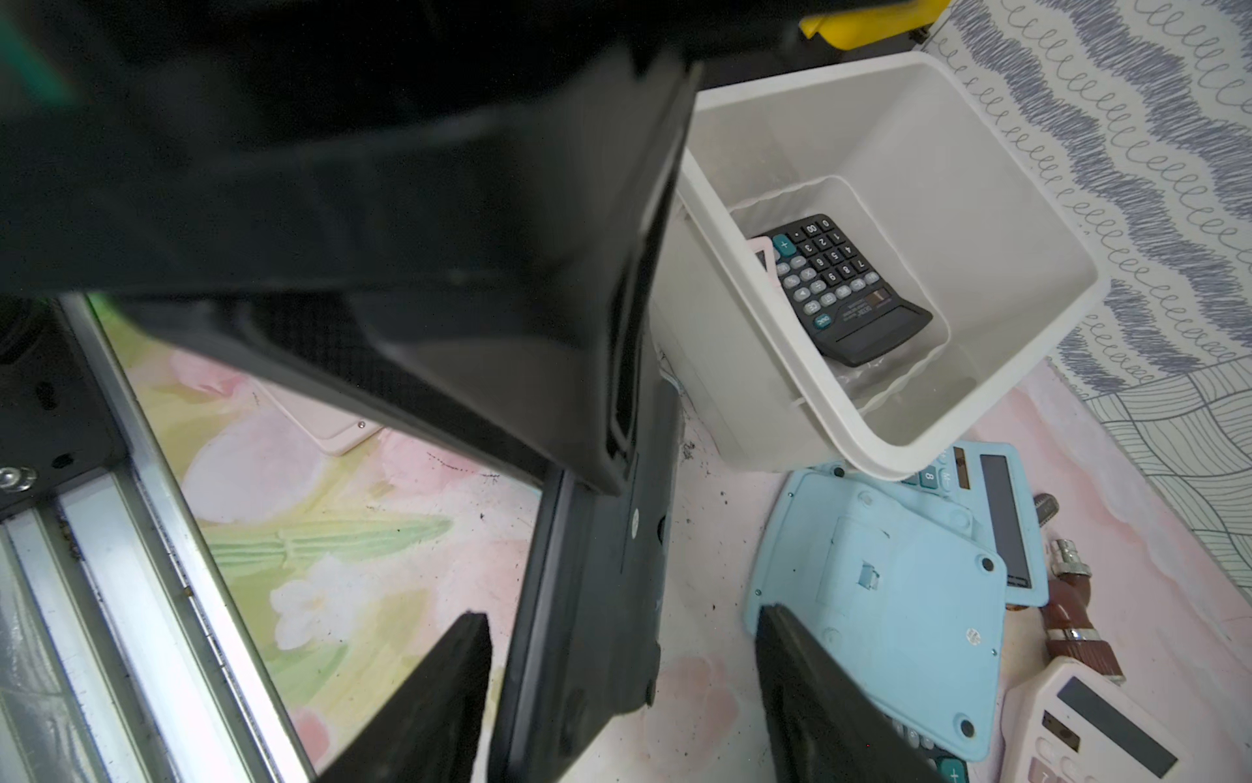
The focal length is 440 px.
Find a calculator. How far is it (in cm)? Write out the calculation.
Location: (858, 319)
Edge pixels: (768, 232), (893, 348)
Size in the image = sqrt((893 - 768)^2 + (348 - 232)^2) = 171 px
Actual size ≈ 14.2 cm
Distance from the camera = focal length * actual size / size in the image = 440 * 14.2 / 171 = 36.5 cm
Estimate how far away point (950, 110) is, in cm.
33.7
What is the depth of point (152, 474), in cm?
23.6
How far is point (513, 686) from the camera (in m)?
0.08
